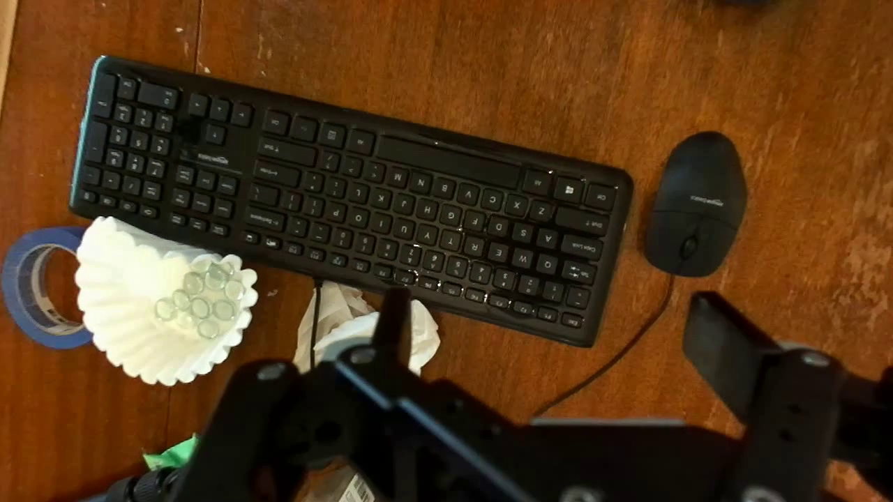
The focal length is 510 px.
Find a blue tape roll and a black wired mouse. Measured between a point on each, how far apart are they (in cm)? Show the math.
Blue tape roll: at (21, 300), depth ≈ 45.6 cm
Black wired mouse: at (697, 187), depth ≈ 35.7 cm
Offset in the image plane ≈ 56.0 cm
Depth offset = 45.6 - 35.7 = 9.9 cm
Distance = sqrt(offset in the image plane^2 + depth offset^2) = sqrt(56.0^2 + 9.9^2) = 56.9 cm
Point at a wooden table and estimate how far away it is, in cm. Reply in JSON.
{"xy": [488, 63], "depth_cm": 39.4}
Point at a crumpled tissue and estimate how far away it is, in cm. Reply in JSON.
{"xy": [427, 337], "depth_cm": 41.5}
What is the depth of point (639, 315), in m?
0.40
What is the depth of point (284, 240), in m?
0.41
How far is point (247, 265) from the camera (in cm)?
44.5
